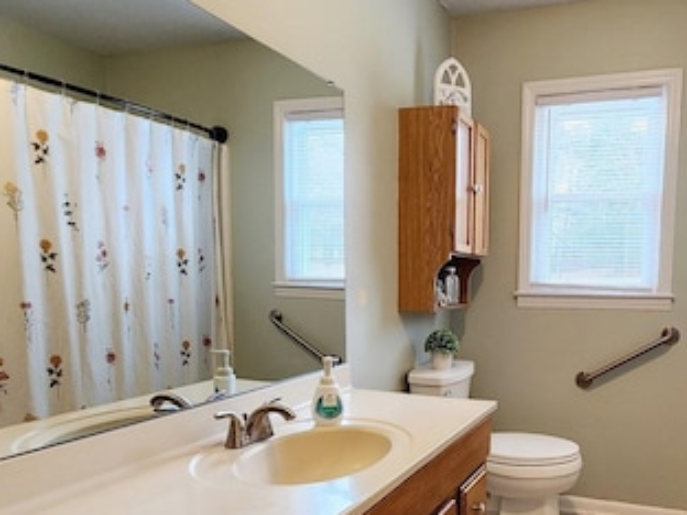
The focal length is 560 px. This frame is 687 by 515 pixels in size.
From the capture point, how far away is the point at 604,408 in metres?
2.49

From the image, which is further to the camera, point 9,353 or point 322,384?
point 322,384

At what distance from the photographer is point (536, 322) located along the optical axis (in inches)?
106

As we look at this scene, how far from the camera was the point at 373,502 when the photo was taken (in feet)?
3.41

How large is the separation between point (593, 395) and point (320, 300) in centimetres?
153

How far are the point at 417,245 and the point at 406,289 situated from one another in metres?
0.19

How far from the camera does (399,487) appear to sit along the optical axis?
1.15 meters

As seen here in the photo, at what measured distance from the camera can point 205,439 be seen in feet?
4.80

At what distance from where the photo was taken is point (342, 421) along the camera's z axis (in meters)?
1.58

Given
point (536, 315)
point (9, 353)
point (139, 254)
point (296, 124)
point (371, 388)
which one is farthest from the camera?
point (536, 315)

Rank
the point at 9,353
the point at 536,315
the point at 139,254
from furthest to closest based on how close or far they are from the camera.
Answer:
the point at 536,315, the point at 139,254, the point at 9,353

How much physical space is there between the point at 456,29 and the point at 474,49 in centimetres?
14

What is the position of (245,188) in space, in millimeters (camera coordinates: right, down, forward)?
(-244, -175, 1722)

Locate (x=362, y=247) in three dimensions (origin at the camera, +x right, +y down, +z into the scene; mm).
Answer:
(92, -25, 2214)

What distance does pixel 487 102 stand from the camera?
2.89m

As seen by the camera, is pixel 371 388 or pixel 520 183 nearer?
pixel 371 388

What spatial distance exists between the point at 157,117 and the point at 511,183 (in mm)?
1808

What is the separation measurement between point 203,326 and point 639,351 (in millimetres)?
1958

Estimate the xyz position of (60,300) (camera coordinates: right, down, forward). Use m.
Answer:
(-0.53, 0.10, 1.28)

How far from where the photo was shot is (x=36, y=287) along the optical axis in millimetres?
1242

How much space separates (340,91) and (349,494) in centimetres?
145

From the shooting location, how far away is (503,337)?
2.78 m

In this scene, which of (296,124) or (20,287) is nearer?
(20,287)
